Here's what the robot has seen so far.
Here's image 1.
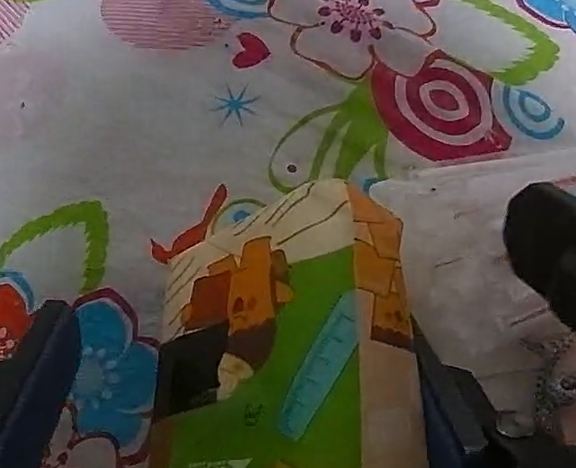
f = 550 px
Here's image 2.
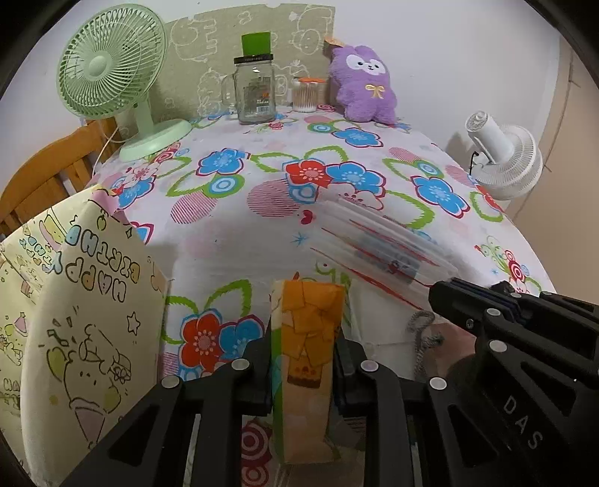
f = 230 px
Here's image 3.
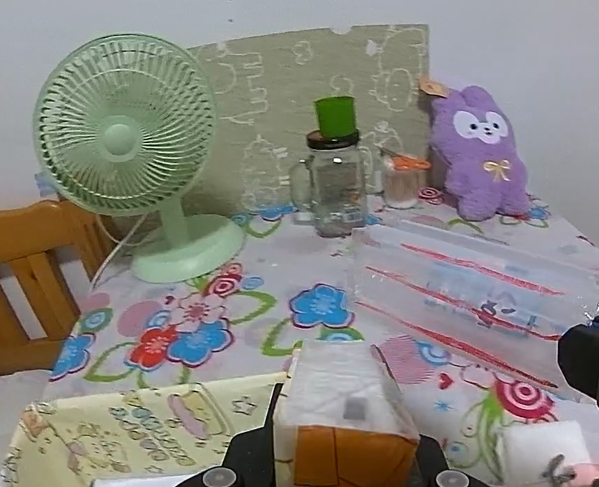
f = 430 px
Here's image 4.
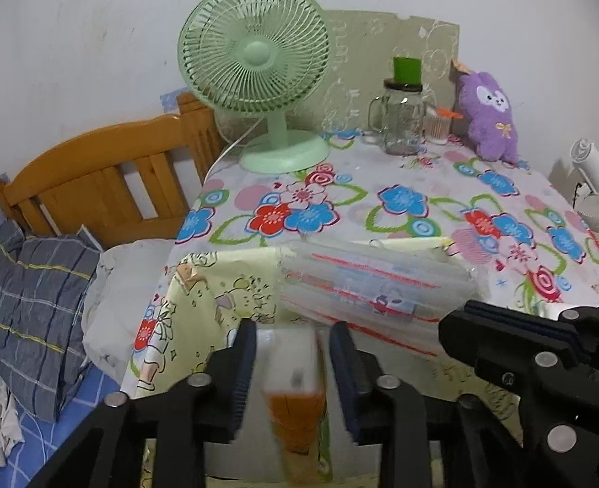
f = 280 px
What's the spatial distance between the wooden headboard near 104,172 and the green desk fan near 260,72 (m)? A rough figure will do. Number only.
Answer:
0.55
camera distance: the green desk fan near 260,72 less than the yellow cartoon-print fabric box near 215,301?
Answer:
no
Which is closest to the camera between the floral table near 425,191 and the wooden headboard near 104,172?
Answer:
floral table
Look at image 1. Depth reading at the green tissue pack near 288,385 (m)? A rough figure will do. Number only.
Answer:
0.09
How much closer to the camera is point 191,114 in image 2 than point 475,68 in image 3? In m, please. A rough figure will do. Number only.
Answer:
0.20
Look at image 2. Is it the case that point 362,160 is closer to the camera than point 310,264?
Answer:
no
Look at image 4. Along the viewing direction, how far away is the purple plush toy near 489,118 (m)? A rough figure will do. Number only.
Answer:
0.44
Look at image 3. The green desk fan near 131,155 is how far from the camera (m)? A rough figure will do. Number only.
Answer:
0.43
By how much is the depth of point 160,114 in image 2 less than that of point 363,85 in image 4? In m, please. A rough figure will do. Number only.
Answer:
0.13
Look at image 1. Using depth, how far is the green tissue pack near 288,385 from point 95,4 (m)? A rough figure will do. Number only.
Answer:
0.18
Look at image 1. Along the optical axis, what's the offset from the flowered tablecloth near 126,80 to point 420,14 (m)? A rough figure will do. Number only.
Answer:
0.04
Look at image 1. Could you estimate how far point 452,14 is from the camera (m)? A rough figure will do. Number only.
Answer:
0.22
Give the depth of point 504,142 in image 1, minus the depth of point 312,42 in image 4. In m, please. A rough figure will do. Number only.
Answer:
-0.13
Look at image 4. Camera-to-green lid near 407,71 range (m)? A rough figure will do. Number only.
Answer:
0.39
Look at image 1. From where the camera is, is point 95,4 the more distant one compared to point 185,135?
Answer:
yes
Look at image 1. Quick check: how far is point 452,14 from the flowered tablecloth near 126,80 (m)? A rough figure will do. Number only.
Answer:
0.14
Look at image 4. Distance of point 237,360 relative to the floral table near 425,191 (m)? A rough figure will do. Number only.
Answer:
0.40
